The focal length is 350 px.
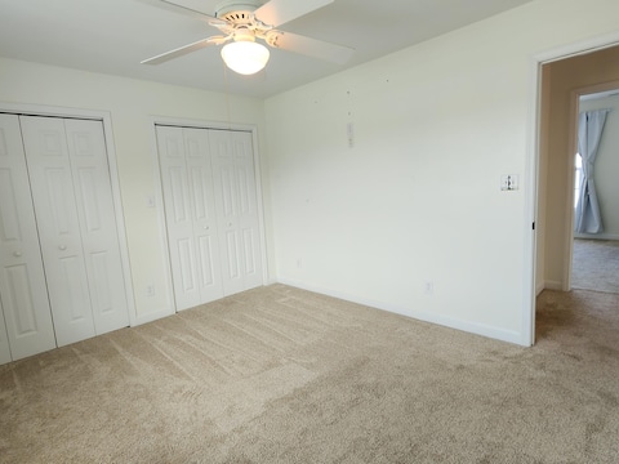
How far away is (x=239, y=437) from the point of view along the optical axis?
183cm

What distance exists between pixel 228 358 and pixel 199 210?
180 centimetres

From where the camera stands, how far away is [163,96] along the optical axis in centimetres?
346

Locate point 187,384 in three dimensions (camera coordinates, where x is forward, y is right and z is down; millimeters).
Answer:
(2358, -830, 1040)

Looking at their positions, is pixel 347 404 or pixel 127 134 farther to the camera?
pixel 127 134

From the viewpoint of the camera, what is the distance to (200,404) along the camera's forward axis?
2.14 meters

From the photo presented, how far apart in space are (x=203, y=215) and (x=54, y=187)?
1.38 meters

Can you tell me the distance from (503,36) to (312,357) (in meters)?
2.68

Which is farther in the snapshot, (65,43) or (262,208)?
(262,208)

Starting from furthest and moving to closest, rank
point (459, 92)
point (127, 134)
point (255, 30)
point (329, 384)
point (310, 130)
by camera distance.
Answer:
1. point (310, 130)
2. point (127, 134)
3. point (459, 92)
4. point (329, 384)
5. point (255, 30)

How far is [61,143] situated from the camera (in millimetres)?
2923

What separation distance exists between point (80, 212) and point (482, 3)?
11.4ft

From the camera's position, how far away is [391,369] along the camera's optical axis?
2.40 metres

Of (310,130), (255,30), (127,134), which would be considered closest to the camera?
(255,30)

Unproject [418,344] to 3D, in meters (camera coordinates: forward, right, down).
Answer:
(2.72, 0.85, 0.88)

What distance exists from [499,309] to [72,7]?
3.48m

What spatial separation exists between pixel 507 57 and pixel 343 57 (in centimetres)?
125

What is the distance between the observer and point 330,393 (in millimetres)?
2164

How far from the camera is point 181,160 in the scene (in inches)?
144

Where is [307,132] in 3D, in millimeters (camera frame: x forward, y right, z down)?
(3899, -23, -1119)

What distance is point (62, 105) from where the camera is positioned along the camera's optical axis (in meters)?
2.89

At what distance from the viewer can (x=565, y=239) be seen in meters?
3.71

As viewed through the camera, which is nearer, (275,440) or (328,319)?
(275,440)
